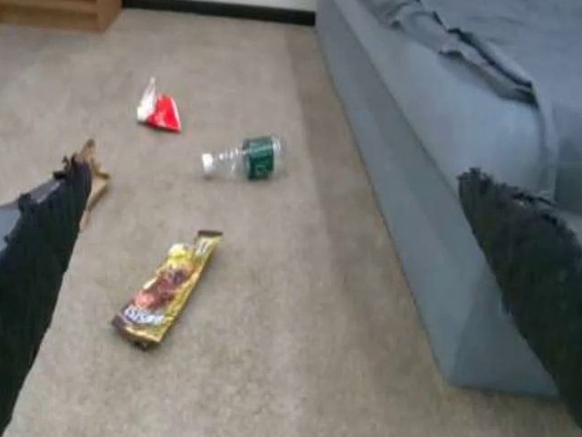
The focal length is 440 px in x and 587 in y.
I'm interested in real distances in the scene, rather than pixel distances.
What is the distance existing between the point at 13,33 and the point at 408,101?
134.3 centimetres

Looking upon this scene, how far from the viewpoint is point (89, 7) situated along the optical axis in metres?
1.45

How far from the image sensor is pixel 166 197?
0.84m

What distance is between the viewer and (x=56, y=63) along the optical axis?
4.053ft

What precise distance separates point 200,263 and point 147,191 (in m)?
0.22

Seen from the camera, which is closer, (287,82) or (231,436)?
(231,436)

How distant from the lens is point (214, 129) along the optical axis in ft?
3.49

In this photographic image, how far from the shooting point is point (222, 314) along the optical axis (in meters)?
0.65

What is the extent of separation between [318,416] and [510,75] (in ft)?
1.23

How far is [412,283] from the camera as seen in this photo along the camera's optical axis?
74.7cm

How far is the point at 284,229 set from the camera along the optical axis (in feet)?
2.70

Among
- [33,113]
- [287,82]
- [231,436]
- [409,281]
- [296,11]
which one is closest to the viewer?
[231,436]

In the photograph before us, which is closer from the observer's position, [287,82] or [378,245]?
[378,245]

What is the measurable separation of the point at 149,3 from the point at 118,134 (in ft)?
3.15

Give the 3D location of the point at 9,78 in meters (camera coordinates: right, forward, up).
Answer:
(-0.777, 1.107, 0.289)

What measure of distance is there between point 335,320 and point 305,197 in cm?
27.6

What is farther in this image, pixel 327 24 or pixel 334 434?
pixel 327 24

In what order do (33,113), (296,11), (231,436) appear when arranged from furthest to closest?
(296,11) → (33,113) → (231,436)

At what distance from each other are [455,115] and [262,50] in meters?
1.10

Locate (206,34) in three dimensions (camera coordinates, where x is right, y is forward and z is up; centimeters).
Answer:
(-31.9, 160.3, 52.0)

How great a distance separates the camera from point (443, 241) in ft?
2.06

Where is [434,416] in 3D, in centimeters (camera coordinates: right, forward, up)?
(17.9, 59.7, -18.7)

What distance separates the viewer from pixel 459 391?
0.63 m
